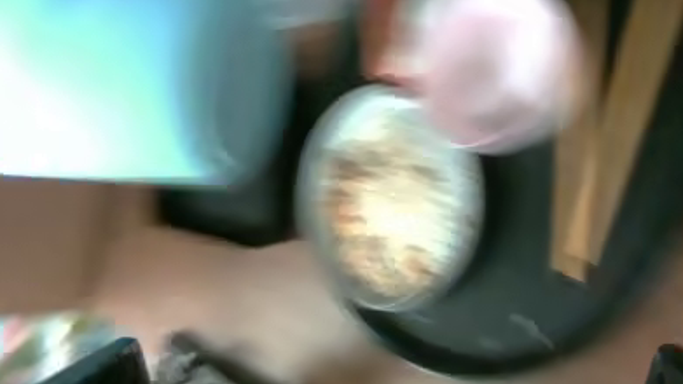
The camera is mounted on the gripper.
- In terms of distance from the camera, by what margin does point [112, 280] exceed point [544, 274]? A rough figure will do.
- 0.56 m.
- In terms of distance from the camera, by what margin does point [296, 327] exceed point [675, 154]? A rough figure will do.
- 0.27 m.
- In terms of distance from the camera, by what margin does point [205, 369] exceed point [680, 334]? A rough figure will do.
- 0.36 m.
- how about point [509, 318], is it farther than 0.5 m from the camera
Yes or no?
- No.
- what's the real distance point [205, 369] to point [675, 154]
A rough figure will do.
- 0.55 m.
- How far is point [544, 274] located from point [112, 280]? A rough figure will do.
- 0.76 m.
